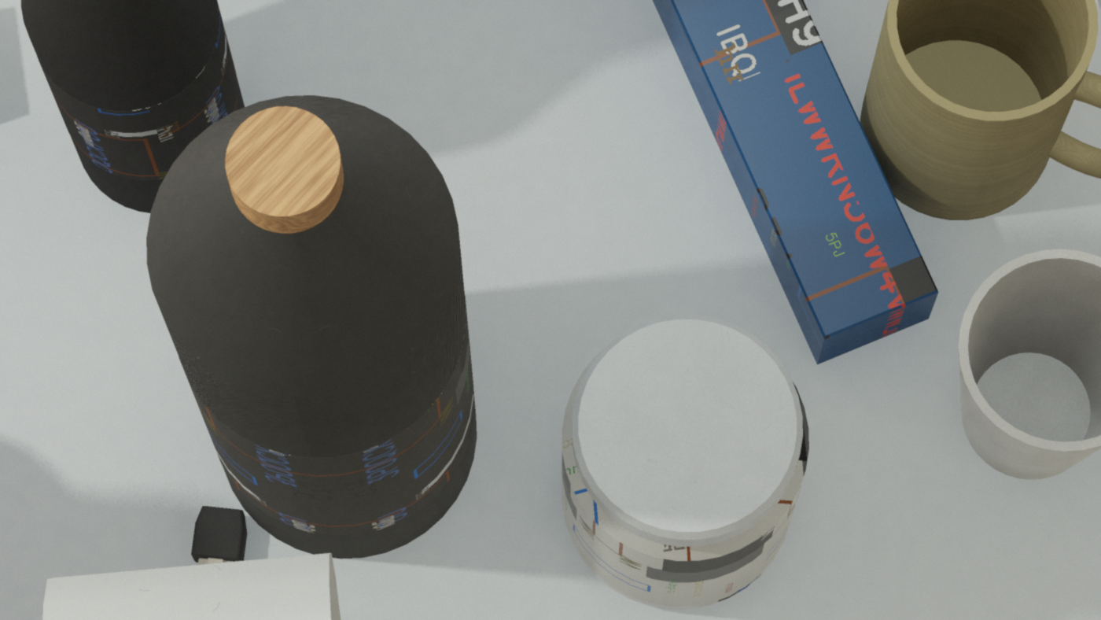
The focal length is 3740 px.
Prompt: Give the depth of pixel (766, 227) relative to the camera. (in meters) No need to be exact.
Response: 1.3 metres.

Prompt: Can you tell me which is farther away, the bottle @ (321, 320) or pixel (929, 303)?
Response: Pixel (929, 303).

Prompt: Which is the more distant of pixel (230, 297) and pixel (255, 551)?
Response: Pixel (255, 551).

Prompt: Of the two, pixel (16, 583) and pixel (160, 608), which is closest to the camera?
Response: Pixel (160, 608).

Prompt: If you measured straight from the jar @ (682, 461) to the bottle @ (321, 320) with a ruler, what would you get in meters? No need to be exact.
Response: 0.2 metres.

